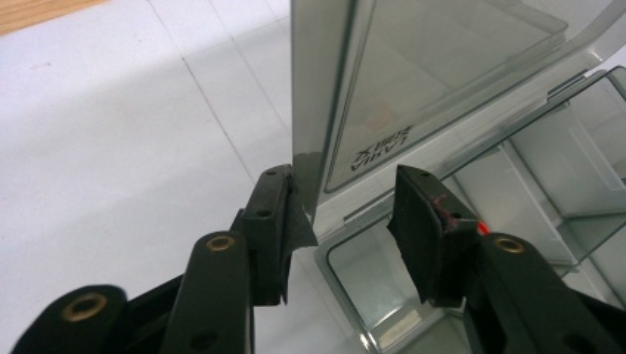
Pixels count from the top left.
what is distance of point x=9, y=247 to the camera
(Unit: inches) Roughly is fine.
I'd say 6 inches.
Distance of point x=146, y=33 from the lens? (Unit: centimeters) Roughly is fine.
It's about 18 centimeters away.
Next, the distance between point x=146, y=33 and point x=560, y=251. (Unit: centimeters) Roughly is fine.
24 centimeters
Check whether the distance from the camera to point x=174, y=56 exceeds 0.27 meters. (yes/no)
no
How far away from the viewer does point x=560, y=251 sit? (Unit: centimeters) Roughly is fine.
Looks like 15 centimeters.
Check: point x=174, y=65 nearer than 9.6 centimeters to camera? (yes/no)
no
